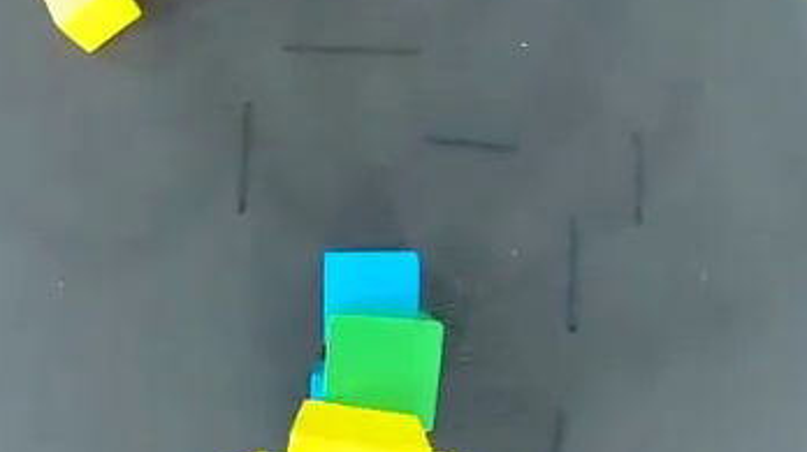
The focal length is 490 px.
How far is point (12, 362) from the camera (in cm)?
17.9
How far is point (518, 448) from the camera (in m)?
0.186
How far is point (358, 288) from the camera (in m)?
0.151
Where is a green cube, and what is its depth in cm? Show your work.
Position in the image: (381, 355)
Opposite edges: (325, 361), (438, 374)
Apparent size = √((438 − 325)² + (374 − 361)²) = 114 px
Real size ≈ 2.9 cm
Depth = focal length × real size / apparent size = 490 × 2.9 / 114 = 12.5 cm
